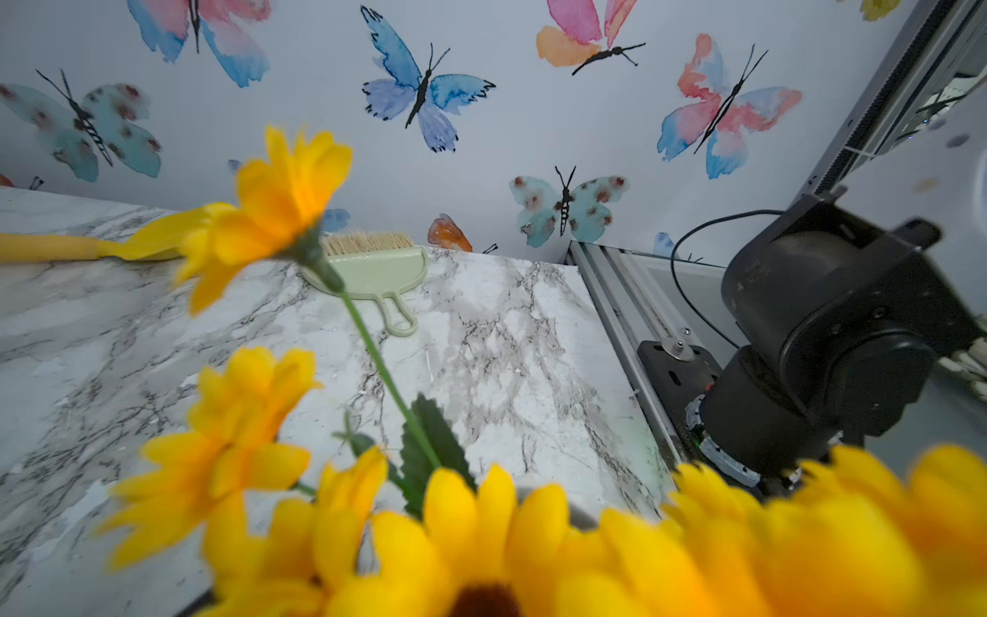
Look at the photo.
Question: Advance the TCP 60 centimetres along its approach direction: would it remain short of the green hand brush at pixel (374, 267)?
Answer: No.

Question: How far does the green hand brush at pixel (374, 267) sit to either side of the jaws, in cm?
Answer: left 12.0

